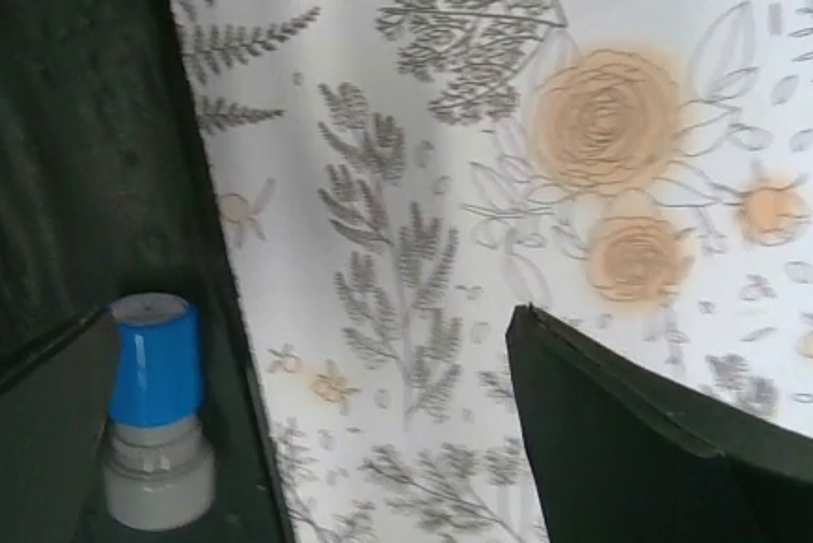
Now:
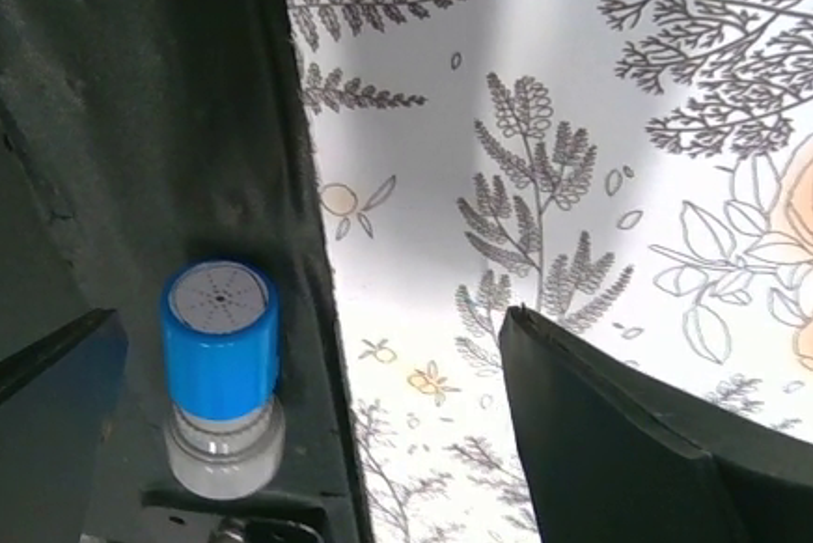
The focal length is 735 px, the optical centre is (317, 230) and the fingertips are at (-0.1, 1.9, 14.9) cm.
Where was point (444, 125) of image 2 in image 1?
[299, 130]
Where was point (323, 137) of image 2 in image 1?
[216, 153]
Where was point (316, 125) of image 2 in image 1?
[209, 145]
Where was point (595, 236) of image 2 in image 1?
[422, 204]
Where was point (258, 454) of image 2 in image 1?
[190, 472]
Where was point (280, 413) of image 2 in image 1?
[208, 448]
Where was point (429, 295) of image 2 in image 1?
[315, 288]
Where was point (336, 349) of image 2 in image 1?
[249, 368]
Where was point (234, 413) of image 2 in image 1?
[167, 418]
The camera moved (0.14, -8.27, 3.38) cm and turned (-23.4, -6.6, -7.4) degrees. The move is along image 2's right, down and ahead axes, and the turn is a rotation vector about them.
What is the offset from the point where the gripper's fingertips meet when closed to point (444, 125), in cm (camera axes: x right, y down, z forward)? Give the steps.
Match in image 1: (299, 130)
Lens distortion: small
Corrected for the turn = (299, 130) rotated by (23.4, 6.6, 7.4) degrees = (426, -211)
Shift in y = -211 - 125 = -336 px
Pixels from centre = -211 - 230 = -441 px
Depth = (focal length * move down - pixels from centre * move ahead) / shift = (735 * (-8.27) - (-441) * 3.38) / (-336) = (-6078.45 - (-1490.58)) / (-336) = -4587.87 / (-336) = 13.7 cm
Right of the camera = (x - centre x) * depth / focal length = (444 - 317) * 13.7 / 735 = 2.4 cm
Down from the camera = (y - centre y) * depth / focal length = (125 - 230) * 13.7 / 735 = -2.0 cm
From the fingertips = (right, down, depth) - fingertips = (2.4, -2.0, 13.7) - (-0.1, 1.9, 14.9) = (2.5, -3.9, -1.2) cm
Would the fingertips close on that exact spot? no
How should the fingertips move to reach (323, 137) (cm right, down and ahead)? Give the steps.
Match in image 1: (216, 153)
Lens distortion: small
Corrected for the turn = (216, 153) rotated by (23.4, 6.6, 7.4) degrees = (328, -190)
Shift in y = -190 - 137 = -327 px
Pixels from centre = -190 - 230 = -420 px
Depth = (focal length * move down - pixels from centre * move ahead) / shift = (735 * (-8.27) - (-420) * 3.38) / (-327) = (-6078.45 - (-1419.6)) / (-327) = -4658.85 / (-327) = 14.2 cm
Right of the camera = (x - centre x) * depth / focal length = (323 - 317) * 14.2 / 735 = 0.1 cm
Down from the camera = (y - centre y) * depth / focal length = (137 - 230) * 14.2 / 735 = -1.8 cm
From the fingertips = (right, down, depth) - fingertips = (0.1, -1.8, 14.2) - (-0.1, 1.9, 14.9) = (0.2, -3.7, -0.7) cm
Would the fingertips close on that exact spot? no
